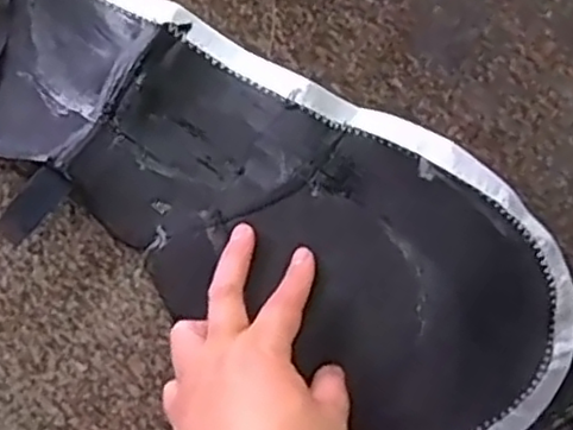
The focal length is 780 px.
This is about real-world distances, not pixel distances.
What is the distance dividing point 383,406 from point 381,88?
0.191m

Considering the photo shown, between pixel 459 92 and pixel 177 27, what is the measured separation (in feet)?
0.596

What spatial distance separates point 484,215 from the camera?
462 mm

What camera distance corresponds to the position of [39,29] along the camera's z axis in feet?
1.587

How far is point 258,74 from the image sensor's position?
1.569ft

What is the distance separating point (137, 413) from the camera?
45.3cm

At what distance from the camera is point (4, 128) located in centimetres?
45.9

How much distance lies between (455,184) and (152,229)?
0.594ft

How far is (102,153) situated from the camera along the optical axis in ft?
1.509

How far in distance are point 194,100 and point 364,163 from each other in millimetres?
112

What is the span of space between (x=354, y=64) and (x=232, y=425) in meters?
0.237

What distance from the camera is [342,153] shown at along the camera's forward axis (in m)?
0.472

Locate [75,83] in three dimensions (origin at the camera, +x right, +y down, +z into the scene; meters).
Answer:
(-0.131, -0.082, 0.476)

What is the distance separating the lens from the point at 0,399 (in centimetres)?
45.2

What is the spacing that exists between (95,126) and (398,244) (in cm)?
19.3

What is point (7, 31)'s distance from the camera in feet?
1.576

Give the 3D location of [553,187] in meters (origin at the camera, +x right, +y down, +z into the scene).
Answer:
(0.163, -0.018, 0.481)

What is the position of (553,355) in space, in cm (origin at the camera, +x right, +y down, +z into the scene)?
(15.3, 8.0, 46.1)
